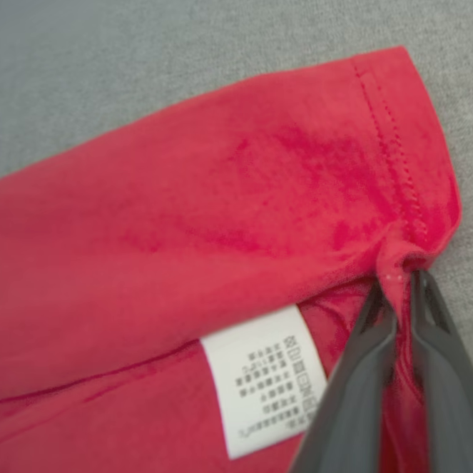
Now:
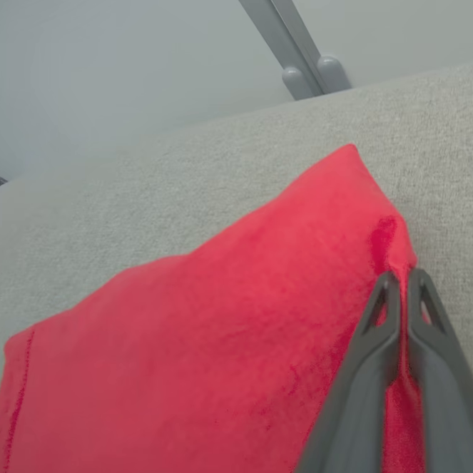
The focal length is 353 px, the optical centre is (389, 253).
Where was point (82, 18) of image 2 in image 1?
out of view
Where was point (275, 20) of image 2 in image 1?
out of view
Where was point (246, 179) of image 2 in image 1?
[13, 55]
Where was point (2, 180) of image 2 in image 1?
out of view
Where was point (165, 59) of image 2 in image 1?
out of view
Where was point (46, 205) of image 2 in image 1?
out of view
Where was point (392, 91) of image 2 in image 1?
out of view
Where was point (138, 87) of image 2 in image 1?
out of view
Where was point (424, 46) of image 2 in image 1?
out of view
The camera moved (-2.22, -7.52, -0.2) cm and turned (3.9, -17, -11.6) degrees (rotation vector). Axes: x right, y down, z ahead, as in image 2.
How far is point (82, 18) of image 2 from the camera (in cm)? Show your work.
In image 1: out of view, so can't triangulate
Estimated depth ≈ 53.1 cm
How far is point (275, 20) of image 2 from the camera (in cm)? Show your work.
In image 1: out of view, so can't triangulate
Estimated depth ≈ 51.3 cm
